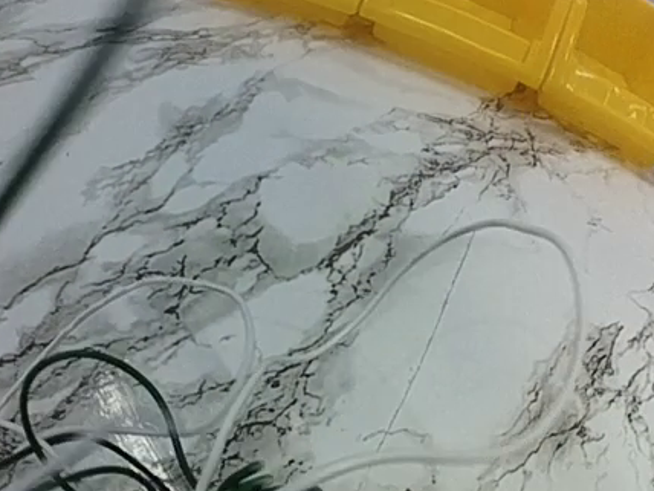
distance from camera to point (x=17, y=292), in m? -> Roughly 0.164 metres
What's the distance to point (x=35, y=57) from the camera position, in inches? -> Roughly 9.7 inches
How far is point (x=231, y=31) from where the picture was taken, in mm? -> Roughly 298 millimetres
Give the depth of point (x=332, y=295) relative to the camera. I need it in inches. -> Roughly 7.7 inches
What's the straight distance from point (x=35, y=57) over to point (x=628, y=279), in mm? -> Roughly 346 millimetres
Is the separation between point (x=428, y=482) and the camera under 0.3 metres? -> Yes
